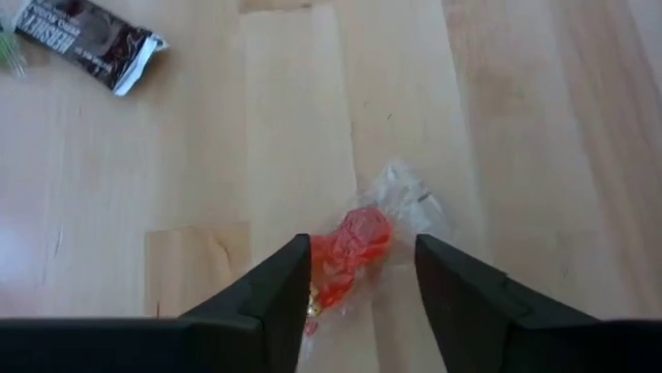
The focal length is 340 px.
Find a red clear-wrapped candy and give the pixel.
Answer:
(350,247)

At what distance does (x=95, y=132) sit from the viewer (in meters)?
0.142

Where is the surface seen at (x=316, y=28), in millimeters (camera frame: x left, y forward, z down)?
(8, 145, -70)

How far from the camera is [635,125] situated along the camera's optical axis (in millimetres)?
129

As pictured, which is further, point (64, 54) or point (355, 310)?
point (64, 54)

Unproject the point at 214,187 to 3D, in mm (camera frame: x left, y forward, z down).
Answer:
(48, 135, -1)

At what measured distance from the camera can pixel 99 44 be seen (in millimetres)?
142

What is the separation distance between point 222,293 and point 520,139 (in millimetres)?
122

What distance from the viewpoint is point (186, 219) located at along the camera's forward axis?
0.133 m

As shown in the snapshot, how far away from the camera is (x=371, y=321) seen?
0.122 m

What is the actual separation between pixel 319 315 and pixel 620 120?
13.8 centimetres

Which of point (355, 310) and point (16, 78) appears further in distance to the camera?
point (16, 78)

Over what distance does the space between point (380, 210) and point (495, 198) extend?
44 millimetres

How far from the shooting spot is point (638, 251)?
12.1 centimetres

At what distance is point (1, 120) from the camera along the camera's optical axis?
0.146m

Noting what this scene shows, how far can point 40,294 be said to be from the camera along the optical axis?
0.131 m

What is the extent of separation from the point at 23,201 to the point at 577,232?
221 millimetres

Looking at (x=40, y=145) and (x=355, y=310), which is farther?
(x=40, y=145)
